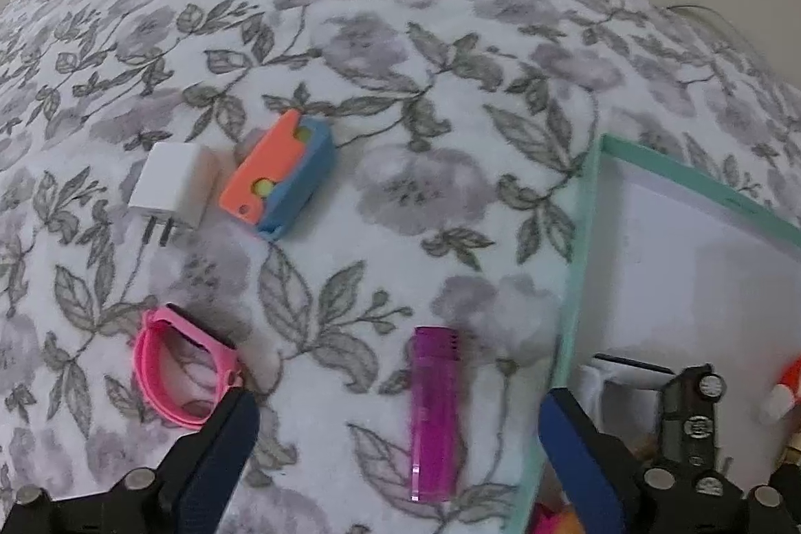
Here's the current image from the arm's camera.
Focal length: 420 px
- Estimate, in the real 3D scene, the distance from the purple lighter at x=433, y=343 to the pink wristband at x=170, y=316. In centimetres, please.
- approx. 12.8 cm
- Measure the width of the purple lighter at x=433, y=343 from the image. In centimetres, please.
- approx. 2.1 cm
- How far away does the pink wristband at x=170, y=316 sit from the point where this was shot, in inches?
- approx. 7.3 in
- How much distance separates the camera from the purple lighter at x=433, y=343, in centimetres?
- approx. 19.1 cm
